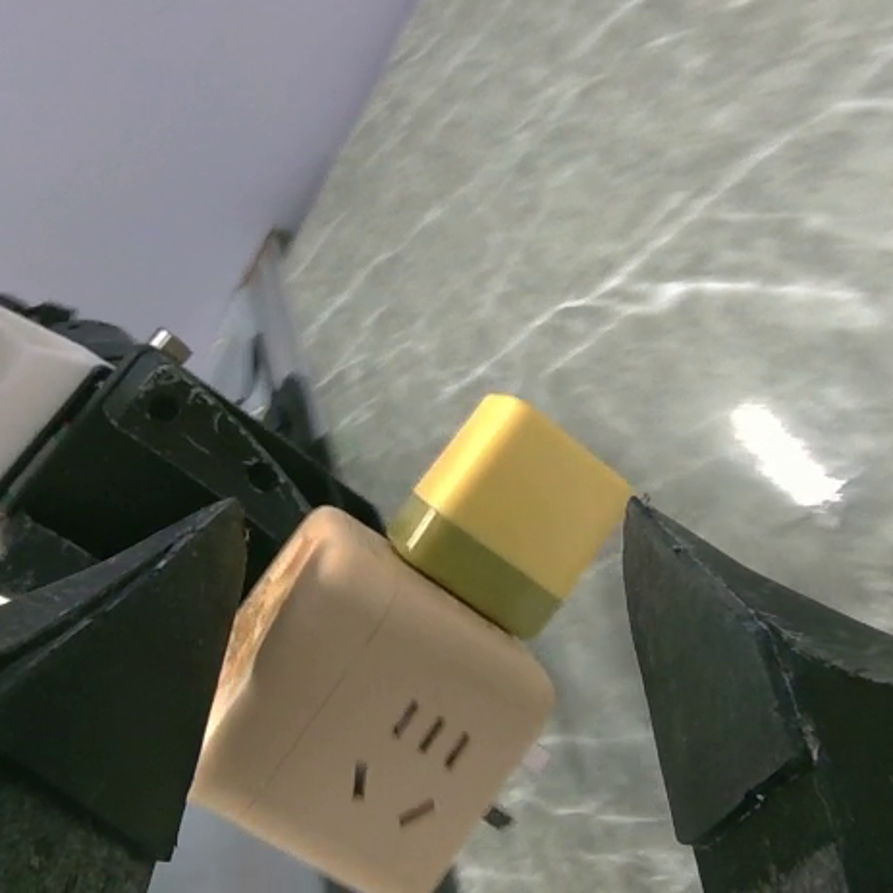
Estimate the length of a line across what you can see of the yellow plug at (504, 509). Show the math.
Actual span ≈ 4.1 cm
Endpoints: (436, 460), (583, 567)
Apparent span = √((583 - 436)² + (567 - 460)²) = 182 px
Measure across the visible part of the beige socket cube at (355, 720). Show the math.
Actual span ≈ 5.6 cm
Endpoints: (273, 844), (443, 591)
Apparent span = √((443 - 273)² + (844 - 591)²) = 305 px
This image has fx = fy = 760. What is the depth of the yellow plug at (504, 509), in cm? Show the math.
Distance from the camera = focal length × actual span / apparent span = 760 × 4.1 / 182 = 17.1 cm
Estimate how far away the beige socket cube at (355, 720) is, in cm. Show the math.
Distance from the camera = focal length × actual span / apparent span = 760 × 5.6 / 305 = 14.0 cm
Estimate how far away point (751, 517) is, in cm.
28.0
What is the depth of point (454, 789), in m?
0.147
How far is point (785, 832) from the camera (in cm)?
7.3
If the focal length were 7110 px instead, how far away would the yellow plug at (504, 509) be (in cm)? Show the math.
Distance from the camera = focal length × actual span / apparent span = 7110 × 4.1 / 182 = 160.2 cm
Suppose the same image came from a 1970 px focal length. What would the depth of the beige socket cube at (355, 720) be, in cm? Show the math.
Distance from the camera = focal length × actual span / apparent span = 1970 × 5.6 / 305 = 36.2 cm
